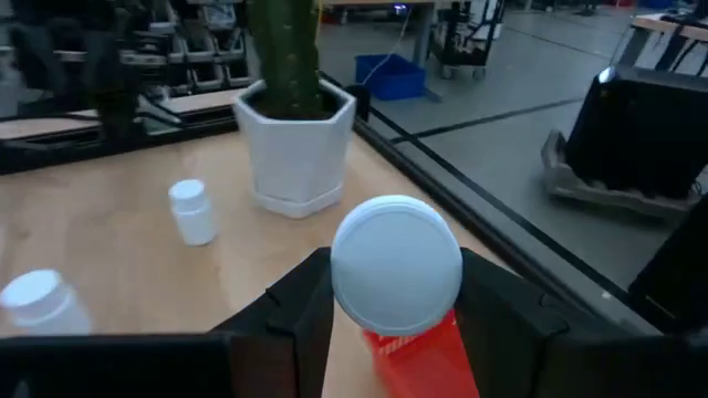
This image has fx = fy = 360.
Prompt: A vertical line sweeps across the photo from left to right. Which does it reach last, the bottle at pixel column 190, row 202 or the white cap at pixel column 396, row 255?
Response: the white cap

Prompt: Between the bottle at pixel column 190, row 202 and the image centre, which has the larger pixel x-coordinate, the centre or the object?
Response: the centre

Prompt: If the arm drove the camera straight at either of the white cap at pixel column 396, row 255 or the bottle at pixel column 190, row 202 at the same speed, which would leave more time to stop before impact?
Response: the bottle

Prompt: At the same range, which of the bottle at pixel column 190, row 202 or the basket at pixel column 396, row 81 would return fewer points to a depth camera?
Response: the bottle

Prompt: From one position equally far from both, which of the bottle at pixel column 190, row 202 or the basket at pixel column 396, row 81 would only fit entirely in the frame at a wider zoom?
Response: the basket

